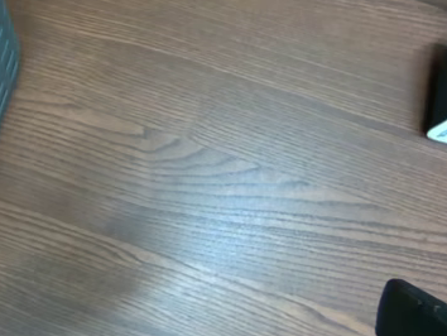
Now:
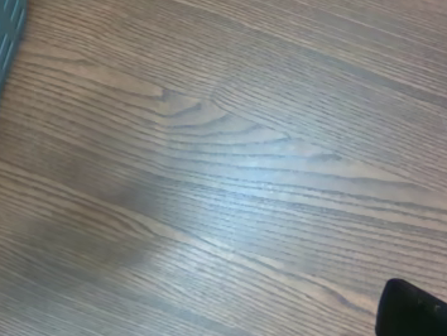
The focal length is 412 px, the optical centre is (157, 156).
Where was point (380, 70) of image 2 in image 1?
[337, 104]
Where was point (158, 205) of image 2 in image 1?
[144, 234]
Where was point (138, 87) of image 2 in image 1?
[121, 127]
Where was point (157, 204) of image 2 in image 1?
[142, 233]
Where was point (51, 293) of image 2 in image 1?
[44, 324]
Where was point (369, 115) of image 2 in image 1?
[330, 144]
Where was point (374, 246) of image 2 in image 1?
[344, 264]
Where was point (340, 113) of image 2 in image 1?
[304, 143]
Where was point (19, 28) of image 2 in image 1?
[13, 77]
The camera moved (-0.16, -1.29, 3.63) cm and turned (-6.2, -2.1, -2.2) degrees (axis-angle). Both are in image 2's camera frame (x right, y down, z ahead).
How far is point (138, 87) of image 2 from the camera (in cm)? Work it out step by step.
In image 1: (121, 127)
Lens distortion: small
With the camera's turn undone = (121, 127) rotated by (6.2, 2.1, 2.2) degrees = (138, 81)
Parallax in y = 81 - 87 = -6 px, too small to triangulate
Estimated depth ~ 40.7 cm
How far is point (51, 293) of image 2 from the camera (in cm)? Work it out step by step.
In image 1: (44, 324)
Lens distortion: small
With the camera's turn undone = (44, 324) rotated by (6.2, 2.1, 2.2) degrees = (59, 269)
Parallax in y = 269 - 293 = -24 px
Pixels from centre = 269 - 156 = 113 px
Depth = (focal length * move down - pixels from centre * move ahead) / parallax = (412 * (-1.29) - 113 * 3.63) / (-24) = (-531.48 - 410.19) / (-24) = -941.67 / (-24) = 39.2 cm
